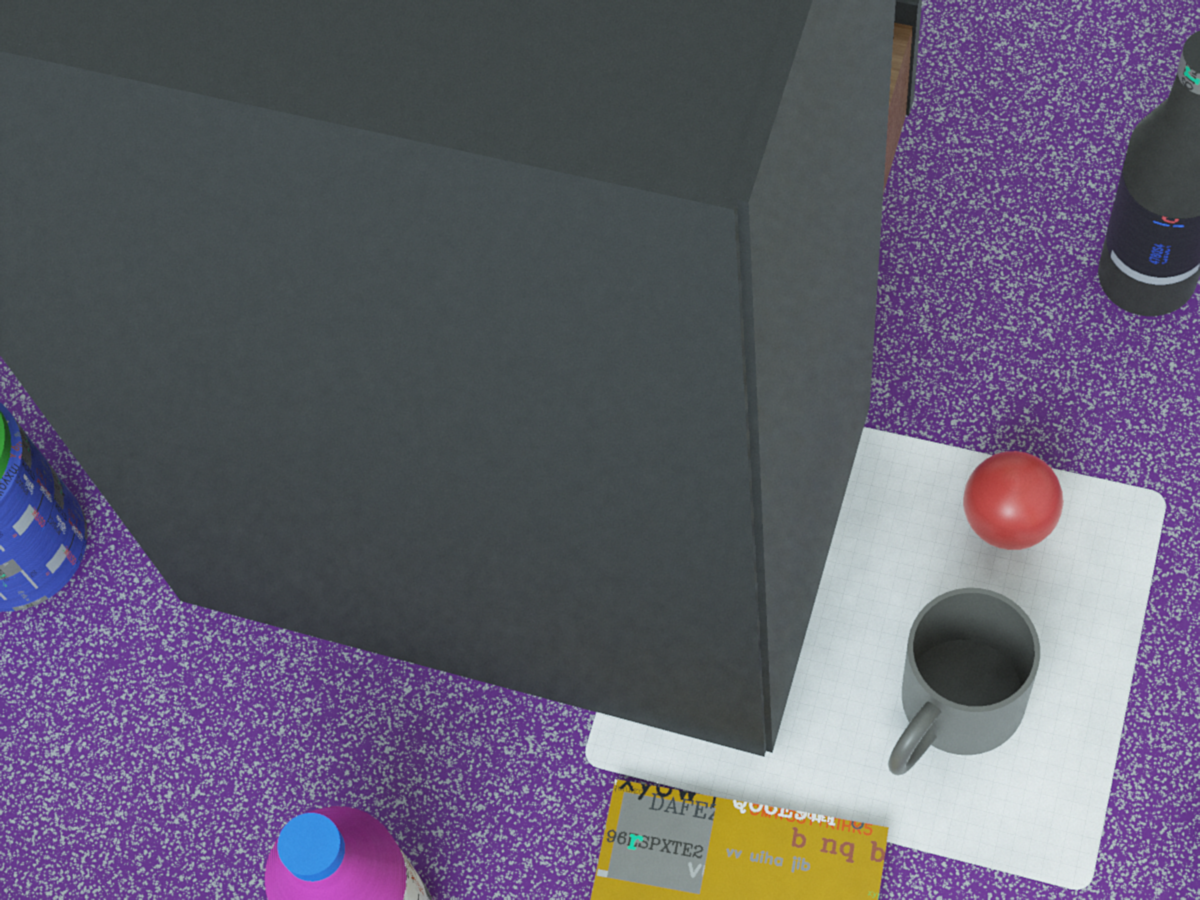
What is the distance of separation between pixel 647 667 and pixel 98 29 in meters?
0.513

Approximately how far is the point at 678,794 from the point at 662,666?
0.111 m

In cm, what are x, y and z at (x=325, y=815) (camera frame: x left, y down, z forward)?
(13.6, 18.1, 106.8)

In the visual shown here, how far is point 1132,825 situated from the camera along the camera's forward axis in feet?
3.870

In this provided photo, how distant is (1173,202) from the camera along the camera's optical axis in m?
1.191

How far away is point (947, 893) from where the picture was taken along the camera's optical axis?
1.173 m

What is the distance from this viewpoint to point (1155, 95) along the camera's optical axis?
1.374 m

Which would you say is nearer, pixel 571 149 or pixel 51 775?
pixel 571 149

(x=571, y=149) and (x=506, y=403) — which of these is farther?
(x=506, y=403)

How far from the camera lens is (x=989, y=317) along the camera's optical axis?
51.87 inches

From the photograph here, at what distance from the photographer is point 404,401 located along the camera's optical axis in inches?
35.42

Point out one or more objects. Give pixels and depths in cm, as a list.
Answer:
- ball [1013, 500]: 120.7 cm

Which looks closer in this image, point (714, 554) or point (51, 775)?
point (714, 554)

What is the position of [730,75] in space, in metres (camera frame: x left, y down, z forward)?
(-0.042, -0.121, 0.698)

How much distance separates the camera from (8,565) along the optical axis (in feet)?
4.040

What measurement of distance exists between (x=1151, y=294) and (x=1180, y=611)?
0.193 meters

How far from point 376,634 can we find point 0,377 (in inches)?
12.72

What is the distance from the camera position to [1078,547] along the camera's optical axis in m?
1.250
